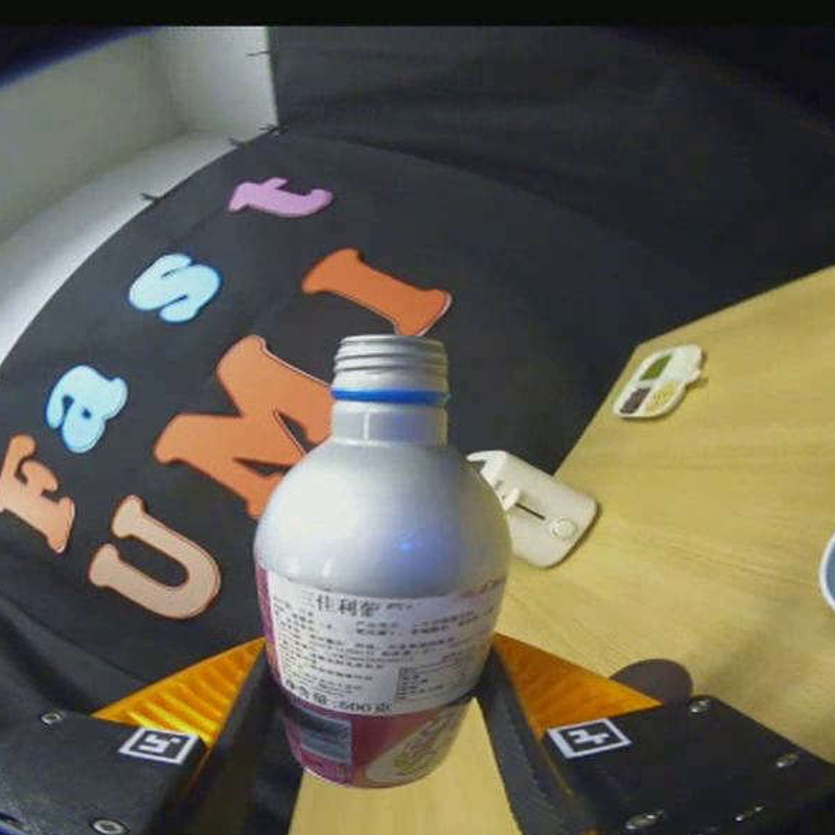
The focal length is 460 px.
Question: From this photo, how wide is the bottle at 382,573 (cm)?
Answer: 6 centimeters

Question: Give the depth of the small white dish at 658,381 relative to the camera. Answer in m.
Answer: 0.50 meters

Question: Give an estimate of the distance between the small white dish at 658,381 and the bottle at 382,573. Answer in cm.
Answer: 59 centimeters

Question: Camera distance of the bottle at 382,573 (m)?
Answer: 0.09 meters

